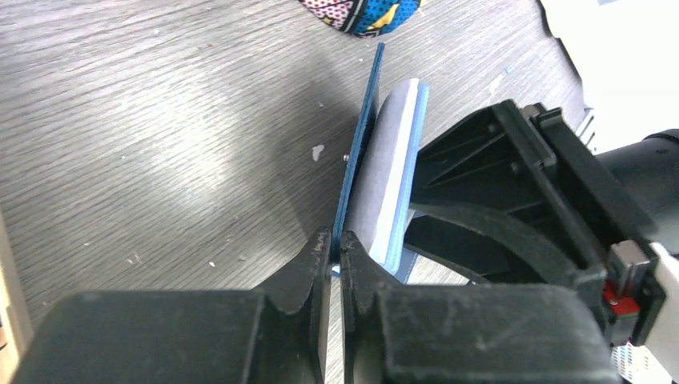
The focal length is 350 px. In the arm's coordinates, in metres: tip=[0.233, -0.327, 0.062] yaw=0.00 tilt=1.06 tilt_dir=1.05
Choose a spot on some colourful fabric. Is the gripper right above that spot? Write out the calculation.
Colourful fabric: at (363, 18)
Going straight down, the gripper lands at: (275, 226)
Offset right in the image ≈ 0.039 m
Offset up in the image ≈ 0.114 m
Image right, in the arm's axes = (cos(yaw), sin(yaw)) = (cos(0.00), sin(0.00)) = (1.000, 0.000)
Image up, in the arm's axes = (-sin(yaw), cos(yaw)) = (0.000, 1.000)
Move = offset right × image right + offset up × image up = 0.039 × (1.000, 0.000) + 0.114 × (0.000, 1.000) = (0.039, 0.114) m
New position = tip + move = (0.233, -0.327) + (0.039, 0.114) = (0.272, -0.213) m
Distance to move = √(0.039² + 0.114²) = 0.120 m
Lined up (within 0.02 m)? 0.120 ≥ 0.02, so no
